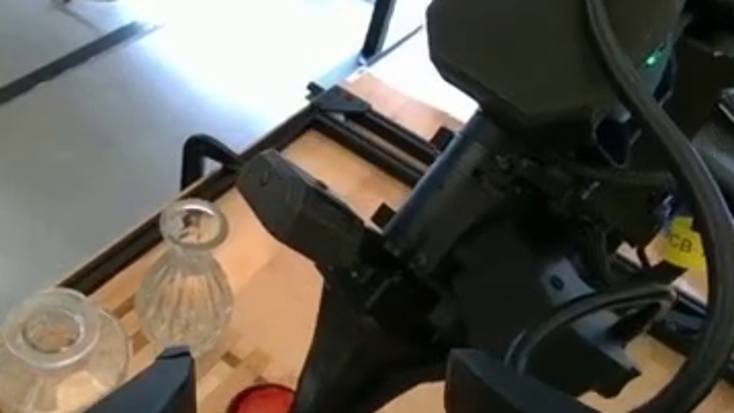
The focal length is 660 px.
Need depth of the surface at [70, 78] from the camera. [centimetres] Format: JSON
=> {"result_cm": 221.2}
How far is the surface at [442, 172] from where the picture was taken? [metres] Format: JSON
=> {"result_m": 0.267}
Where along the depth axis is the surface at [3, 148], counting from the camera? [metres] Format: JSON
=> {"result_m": 1.906}
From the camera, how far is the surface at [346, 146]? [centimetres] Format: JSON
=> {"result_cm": 87.7}
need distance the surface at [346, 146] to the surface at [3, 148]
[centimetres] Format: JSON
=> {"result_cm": 150.2}
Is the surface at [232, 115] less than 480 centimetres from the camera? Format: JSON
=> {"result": true}
